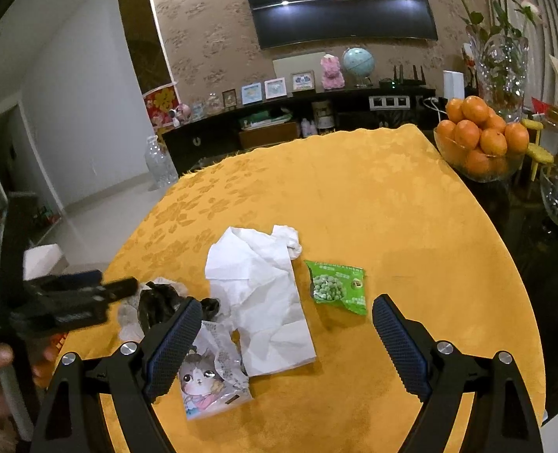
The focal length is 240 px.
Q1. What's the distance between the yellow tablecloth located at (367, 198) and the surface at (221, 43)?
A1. 1745 mm

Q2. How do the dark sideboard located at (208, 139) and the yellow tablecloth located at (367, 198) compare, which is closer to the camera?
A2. The yellow tablecloth

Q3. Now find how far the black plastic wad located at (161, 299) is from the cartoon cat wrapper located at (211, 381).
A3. 77 mm

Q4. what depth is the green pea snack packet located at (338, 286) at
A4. 195 mm

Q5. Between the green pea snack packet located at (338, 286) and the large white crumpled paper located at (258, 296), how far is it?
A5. 71 mm

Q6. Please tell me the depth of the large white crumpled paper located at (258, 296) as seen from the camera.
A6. 208 mm

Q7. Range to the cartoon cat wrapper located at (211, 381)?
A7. 138 mm

